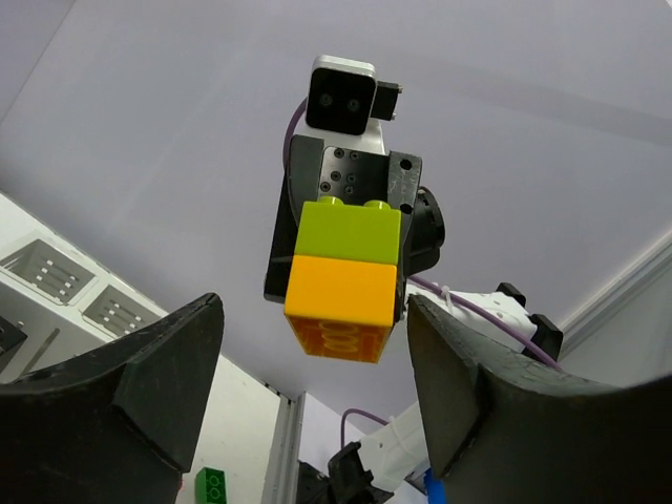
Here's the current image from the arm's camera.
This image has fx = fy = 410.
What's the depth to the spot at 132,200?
Estimated at 74.6 centimetres.

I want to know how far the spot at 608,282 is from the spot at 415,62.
It comes to 56.6 centimetres.

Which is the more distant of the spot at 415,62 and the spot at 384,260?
That's the spot at 415,62.

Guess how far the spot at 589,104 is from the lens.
70.9 centimetres.

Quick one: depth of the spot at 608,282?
About 80.3 centimetres from the camera.

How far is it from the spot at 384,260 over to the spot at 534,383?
I'd say 6.2 centimetres.

